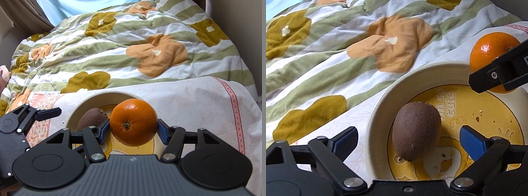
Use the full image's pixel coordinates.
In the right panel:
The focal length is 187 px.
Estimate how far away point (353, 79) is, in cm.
49.4
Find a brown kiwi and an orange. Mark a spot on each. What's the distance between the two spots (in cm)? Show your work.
Brown kiwi: at (416, 134), depth ≈ 17.2 cm
Orange: at (492, 49), depth ≈ 14.3 cm
Offset in the image plane ≈ 9.8 cm
Depth offset = 17.2 - 14.3 = 2.9 cm
Distance = √(offset in the image plane² + depth offset²) = √(9.8² + 2.9²) = 10.2 cm
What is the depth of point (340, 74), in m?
0.50
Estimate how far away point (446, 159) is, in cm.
18.5
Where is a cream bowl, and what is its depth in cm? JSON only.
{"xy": [381, 111], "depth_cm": 19.8}
